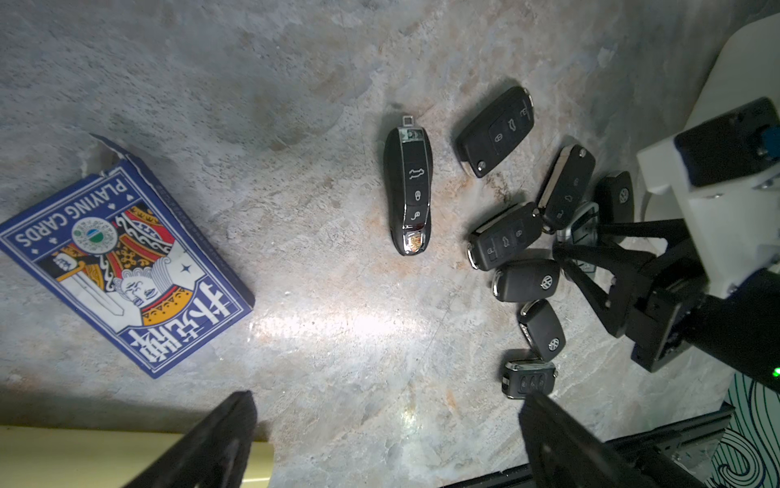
Relative to the camera, the slim black key at [408, 190] sits at a depth of 16.9 centimetres.
In reality, the slim black key at [408, 190] is 2.9 centimetres wide.
The straight-line distance between the blue playing-card box at [122, 261] and the slim black key at [408, 190] is 14.8 centimetres.
